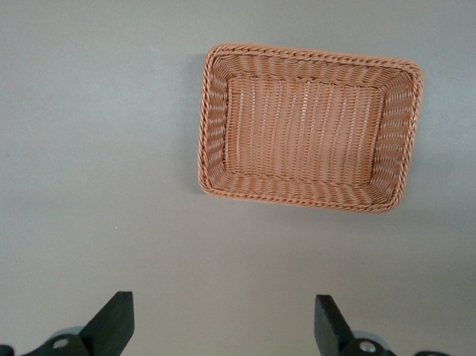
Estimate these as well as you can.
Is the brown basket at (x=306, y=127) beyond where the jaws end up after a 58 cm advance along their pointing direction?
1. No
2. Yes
1
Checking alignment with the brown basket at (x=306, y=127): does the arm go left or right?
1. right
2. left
1
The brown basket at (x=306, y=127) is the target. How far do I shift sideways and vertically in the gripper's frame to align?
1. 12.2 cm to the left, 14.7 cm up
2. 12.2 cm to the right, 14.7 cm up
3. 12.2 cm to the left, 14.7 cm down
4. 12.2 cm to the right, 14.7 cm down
2
